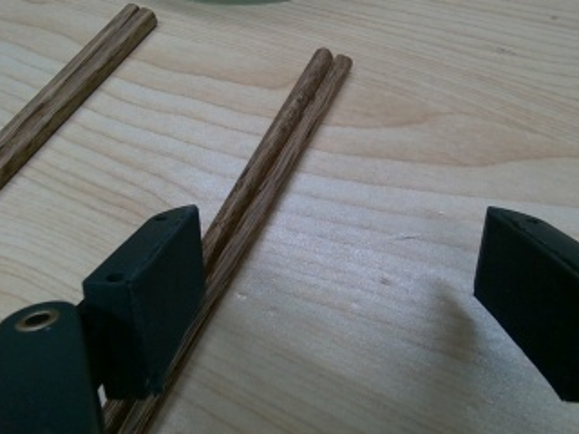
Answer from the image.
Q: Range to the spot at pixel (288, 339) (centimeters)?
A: 10.7 centimeters.
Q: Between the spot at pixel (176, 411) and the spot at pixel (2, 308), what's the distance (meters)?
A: 0.061 meters.
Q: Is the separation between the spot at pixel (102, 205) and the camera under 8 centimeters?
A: No.
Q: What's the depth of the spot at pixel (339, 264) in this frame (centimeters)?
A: 11.6 centimeters.
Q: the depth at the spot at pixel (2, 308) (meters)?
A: 0.116 meters.
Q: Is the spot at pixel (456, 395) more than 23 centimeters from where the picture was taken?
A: No.
